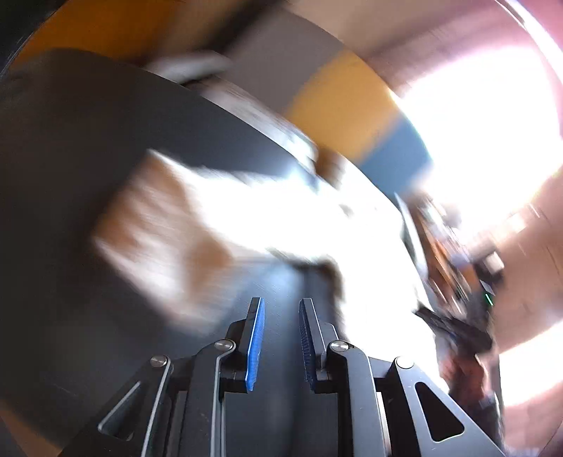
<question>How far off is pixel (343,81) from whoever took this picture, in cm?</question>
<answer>69.5 cm</answer>
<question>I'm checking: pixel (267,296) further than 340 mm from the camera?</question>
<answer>no</answer>
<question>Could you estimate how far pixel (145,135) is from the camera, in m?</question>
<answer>0.239 m</answer>
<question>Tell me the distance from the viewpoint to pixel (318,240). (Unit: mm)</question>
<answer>362 mm</answer>
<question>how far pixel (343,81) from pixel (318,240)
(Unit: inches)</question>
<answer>31.1 in</answer>
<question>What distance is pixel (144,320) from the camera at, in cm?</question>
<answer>15.8 cm</answer>
